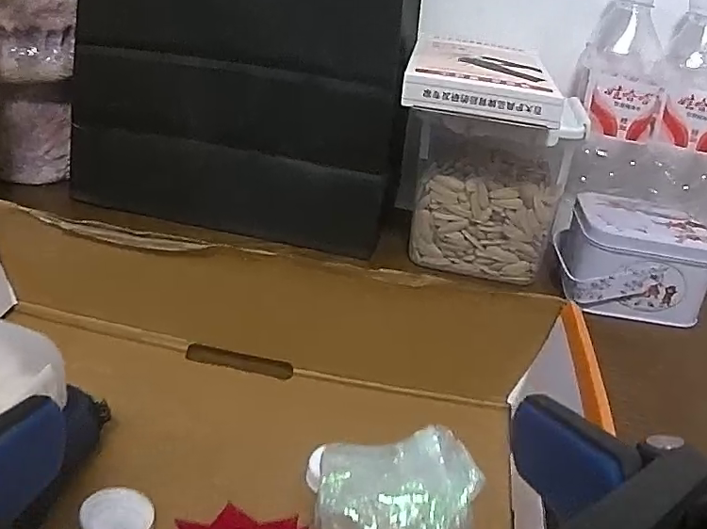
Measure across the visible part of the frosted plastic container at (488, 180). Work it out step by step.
Actual size ≈ 10.1 cm
Edge pixels: (417, 185), (561, 192)
Size in the image = √((561 - 417)² + (192 - 185)²) = 144 px
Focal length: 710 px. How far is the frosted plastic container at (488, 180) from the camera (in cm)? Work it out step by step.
Distance = focal length × actual size / size in the image = 710 × 10.1 / 144 = 49.8 cm
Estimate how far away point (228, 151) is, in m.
0.516
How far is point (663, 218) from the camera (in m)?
0.467
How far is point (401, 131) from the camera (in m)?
0.490
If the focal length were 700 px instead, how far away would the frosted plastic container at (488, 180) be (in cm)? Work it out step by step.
Distance = focal length × actual size / size in the image = 700 × 10.1 / 144 = 49.1 cm
